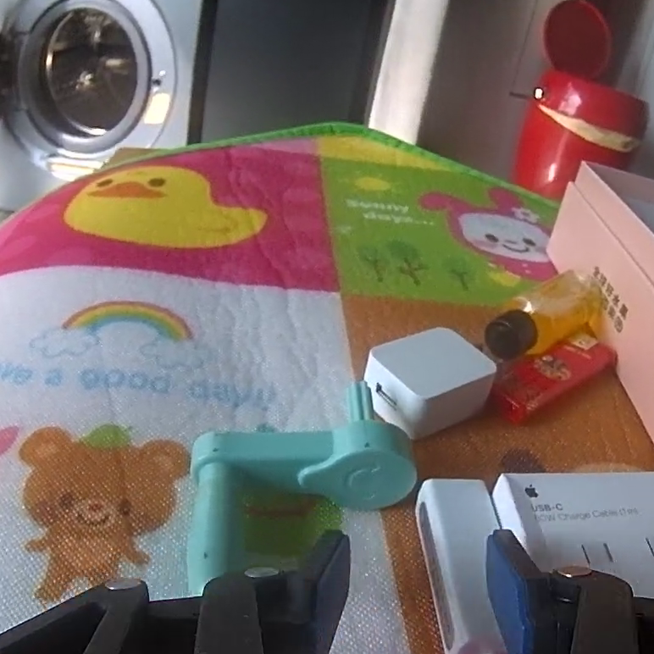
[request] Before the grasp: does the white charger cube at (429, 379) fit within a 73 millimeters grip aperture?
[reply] Yes
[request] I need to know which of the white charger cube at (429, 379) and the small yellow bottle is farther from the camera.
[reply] The small yellow bottle
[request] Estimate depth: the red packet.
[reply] Approx. 267 millimeters
